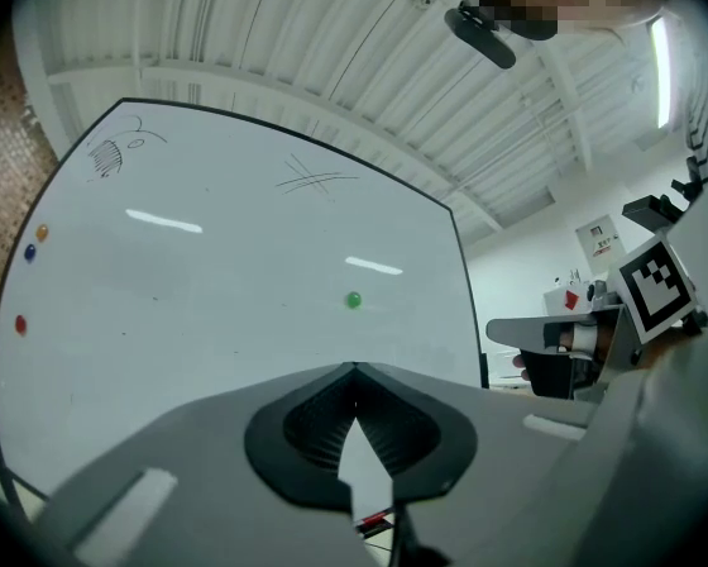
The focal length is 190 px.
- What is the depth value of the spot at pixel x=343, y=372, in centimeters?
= 9.8
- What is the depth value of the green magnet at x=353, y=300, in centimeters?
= 36.3
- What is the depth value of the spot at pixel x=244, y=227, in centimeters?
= 29.6
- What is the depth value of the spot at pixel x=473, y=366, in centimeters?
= 50.1
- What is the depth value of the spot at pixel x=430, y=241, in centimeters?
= 55.6
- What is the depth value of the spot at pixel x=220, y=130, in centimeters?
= 30.7
